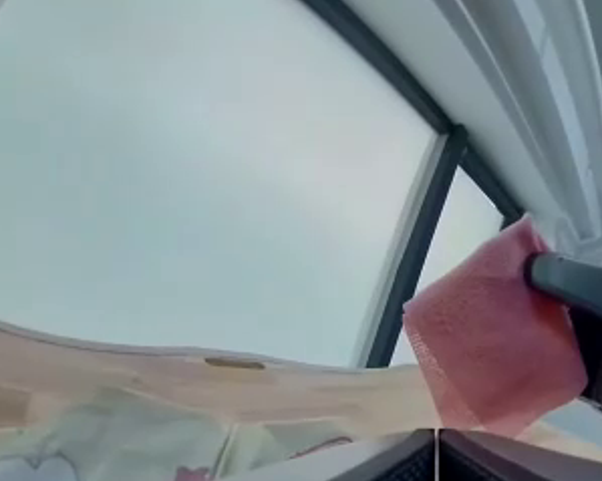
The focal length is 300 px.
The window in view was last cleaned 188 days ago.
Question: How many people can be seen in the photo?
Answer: None

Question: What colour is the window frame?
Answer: Dark grey

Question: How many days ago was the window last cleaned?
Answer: 188 days

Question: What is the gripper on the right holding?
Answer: A pink cloth

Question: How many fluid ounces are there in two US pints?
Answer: 32 fluid ounces

Question: How far does the camera sit from the pink cloth at (486, 353)?
Answer: 14.7 centimetres

